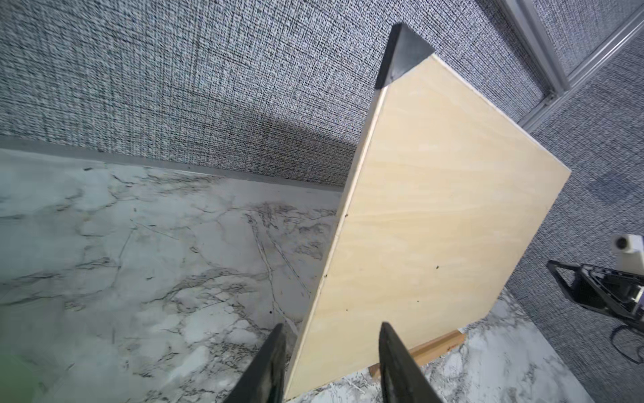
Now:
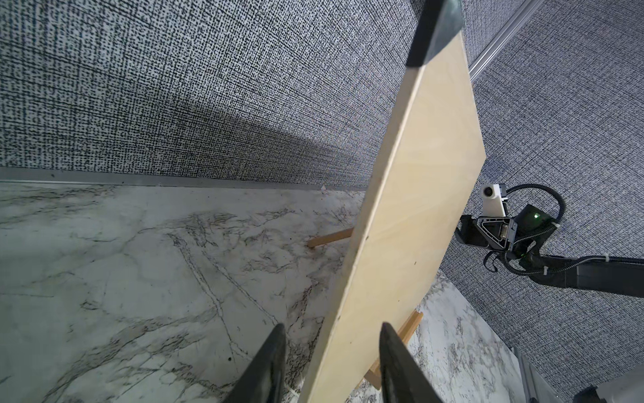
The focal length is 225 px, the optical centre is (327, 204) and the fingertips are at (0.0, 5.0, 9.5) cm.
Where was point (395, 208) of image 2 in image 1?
[382, 198]
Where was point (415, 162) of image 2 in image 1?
[401, 162]
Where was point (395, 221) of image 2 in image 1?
[387, 211]
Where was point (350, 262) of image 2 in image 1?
[334, 233]
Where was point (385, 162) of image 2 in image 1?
[358, 157]
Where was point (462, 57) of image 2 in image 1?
[444, 74]
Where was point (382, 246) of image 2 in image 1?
[372, 230]
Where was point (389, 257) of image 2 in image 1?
[388, 245]
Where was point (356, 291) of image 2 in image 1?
[344, 260]
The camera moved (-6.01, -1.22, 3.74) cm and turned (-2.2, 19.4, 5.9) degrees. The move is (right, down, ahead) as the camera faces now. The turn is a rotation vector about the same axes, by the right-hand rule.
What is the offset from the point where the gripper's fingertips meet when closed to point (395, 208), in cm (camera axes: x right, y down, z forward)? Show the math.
Same point in image 1: (382, 198)
Lens distortion: small
Corrected for the turn = (382, 198) rotated by (2.2, -19.4, -5.9) degrees = (304, 188)
Shift in x = 304 - 395 = -91 px
Pixels from centre = 304 - 327 = -23 px
Depth = (focal length * move right - pixels from centre * move ahead) / shift = (225 * (-6.01) - (-23) * 3.74) / (-91) = (-1352.25 - (-86.02)) / (-91) = -1266.23 / (-91) = 13.9 cm
Right of the camera = (x - centre x) * depth / focal length = (395 - 327) * 13.9 / 225 = 4.2 cm
Down from the camera = (y - centre y) * depth / focal length = (208 - 204) * 13.9 / 225 = 0.2 cm
Offset = (right, down, depth) - fingertips = (4.2, 0.2, 13.9) - (0.0, 5.0, 9.5) = (4.2, -4.8, 4.4) cm
If I closed now, would that point be between the fingertips? no
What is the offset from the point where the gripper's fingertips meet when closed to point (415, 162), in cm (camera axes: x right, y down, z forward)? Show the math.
Same point in image 1: (401, 162)
Lens distortion: small
Corrected for the turn = (401, 162) rotated by (2.2, -19.4, -5.9) degrees = (318, 152)
Shift in x = 318 - 415 = -97 px
Pixels from centre = 318 - 327 = -9 px
Depth = (focal length * move right - pixels from centre * move ahead) / shift = (225 * (-6.01) - (-9) * 3.74) / (-97) = (-1352.25 - (-33.66)) / (-97) = -1318.59 / (-97) = 13.6 cm
Right of the camera = (x - centre x) * depth / focal length = (415 - 327) * 13.6 / 225 = 5.3 cm
Down from the camera = (y - centre y) * depth / focal length = (162 - 204) * 13.6 / 225 = -2.5 cm
Offset = (right, down, depth) - fingertips = (5.3, -2.5, 13.6) - (0.0, 5.0, 9.5) = (5.3, -7.5, 4.1) cm
If I closed now, would that point be between the fingertips? no
